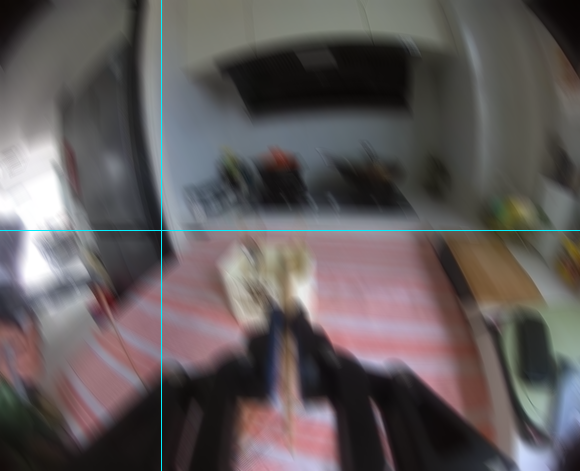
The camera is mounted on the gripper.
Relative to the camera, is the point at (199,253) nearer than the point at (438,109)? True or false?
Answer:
true
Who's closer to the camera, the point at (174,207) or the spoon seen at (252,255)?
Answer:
Should be the spoon seen at (252,255).
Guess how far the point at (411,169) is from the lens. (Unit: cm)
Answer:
The camera is 112.3 centimetres from the point at (411,169).
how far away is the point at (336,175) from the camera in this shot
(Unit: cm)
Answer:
The depth is 127.1 centimetres.
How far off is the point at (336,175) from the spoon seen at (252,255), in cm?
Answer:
Roughly 94.8 centimetres in a straight line.
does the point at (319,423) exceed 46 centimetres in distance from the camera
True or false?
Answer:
false
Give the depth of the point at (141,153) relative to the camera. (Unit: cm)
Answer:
Looks like 77.9 centimetres.
